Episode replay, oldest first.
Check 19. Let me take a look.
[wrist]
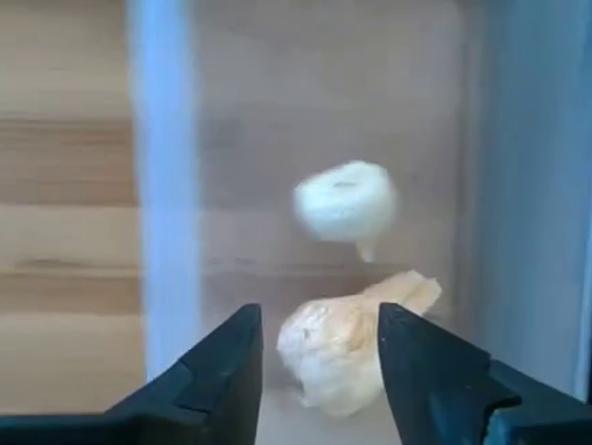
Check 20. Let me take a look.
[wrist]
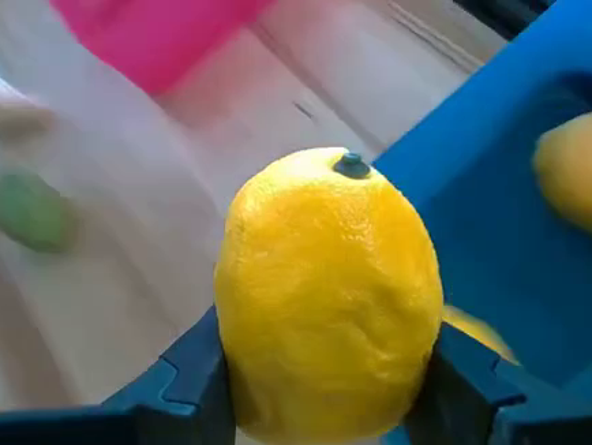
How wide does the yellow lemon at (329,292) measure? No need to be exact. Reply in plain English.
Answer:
In reality, the yellow lemon at (329,292) is 4 cm wide.
